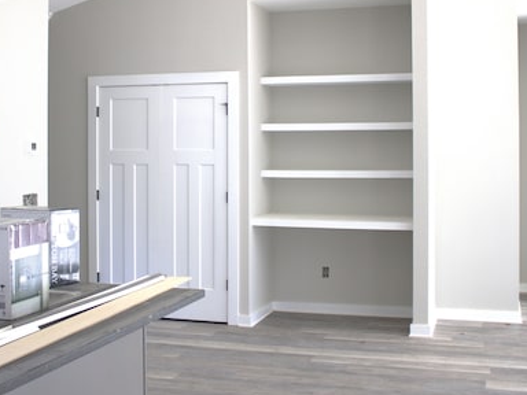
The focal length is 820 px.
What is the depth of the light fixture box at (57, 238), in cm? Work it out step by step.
Opposite edges: (0, 216), (80, 216)
Real size ~ 28.5 cm
Size in pixels = 80 - 0 = 80 px
Distance from the camera = focal length * real size / size in pixels = 820 * 28.5 / 80 = 292.1 cm
